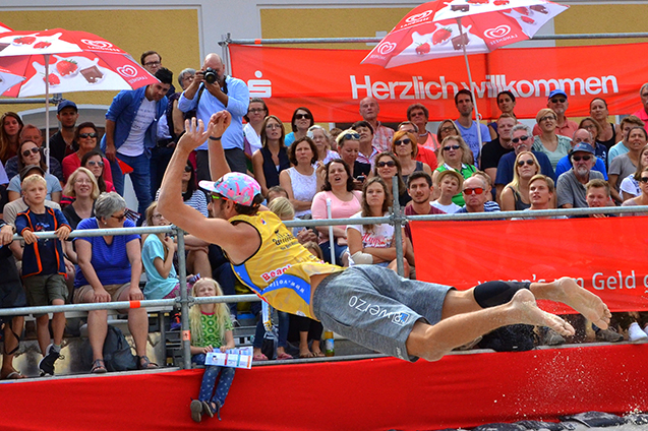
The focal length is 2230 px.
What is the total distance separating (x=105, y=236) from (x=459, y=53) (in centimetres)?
927

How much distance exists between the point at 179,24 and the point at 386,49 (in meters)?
10.0

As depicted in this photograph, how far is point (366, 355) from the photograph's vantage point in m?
17.0

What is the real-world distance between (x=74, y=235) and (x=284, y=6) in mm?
18491

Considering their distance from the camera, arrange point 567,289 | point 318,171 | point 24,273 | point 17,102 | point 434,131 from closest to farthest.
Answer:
point 567,289 < point 24,273 < point 318,171 < point 17,102 < point 434,131

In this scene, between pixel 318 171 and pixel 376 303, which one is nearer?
pixel 376 303

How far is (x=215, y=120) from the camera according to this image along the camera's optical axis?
40.4ft

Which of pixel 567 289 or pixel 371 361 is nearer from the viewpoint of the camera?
pixel 567 289

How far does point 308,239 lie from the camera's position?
17.6m

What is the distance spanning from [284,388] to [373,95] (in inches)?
370

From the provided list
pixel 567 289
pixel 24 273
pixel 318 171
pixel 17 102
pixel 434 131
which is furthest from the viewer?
pixel 434 131

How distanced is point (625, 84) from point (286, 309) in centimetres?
1381

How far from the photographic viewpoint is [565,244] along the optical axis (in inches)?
669

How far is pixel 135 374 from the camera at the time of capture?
635 inches

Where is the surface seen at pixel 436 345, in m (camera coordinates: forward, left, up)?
(11.57, -0.58, -0.67)

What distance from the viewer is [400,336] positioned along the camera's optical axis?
11844mm

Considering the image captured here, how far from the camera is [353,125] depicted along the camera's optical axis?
75.8 feet

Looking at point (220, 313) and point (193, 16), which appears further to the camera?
point (193, 16)

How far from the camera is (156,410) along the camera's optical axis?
16167 mm

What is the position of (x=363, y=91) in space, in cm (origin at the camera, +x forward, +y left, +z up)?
(2550, -45, 141)

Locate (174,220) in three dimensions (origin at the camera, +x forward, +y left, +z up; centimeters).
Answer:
(1226, 82, -3)

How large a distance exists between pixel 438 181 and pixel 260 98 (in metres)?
6.17

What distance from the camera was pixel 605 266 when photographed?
17091 mm
